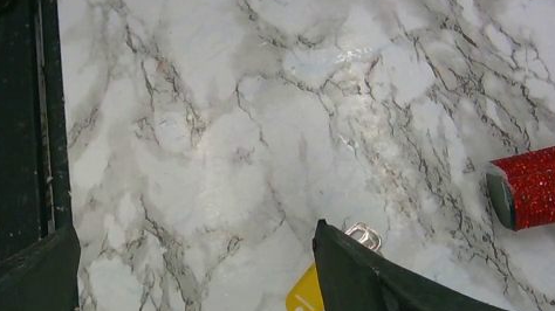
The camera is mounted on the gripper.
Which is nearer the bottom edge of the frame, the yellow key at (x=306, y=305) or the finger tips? the yellow key at (x=306, y=305)
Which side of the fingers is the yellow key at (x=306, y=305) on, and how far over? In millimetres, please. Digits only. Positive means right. 63
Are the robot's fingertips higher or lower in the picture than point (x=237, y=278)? higher
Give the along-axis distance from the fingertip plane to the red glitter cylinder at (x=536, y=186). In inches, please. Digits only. 2.3
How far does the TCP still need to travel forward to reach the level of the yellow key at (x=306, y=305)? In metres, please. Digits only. 0.039
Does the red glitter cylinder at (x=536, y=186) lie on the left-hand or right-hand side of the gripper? right
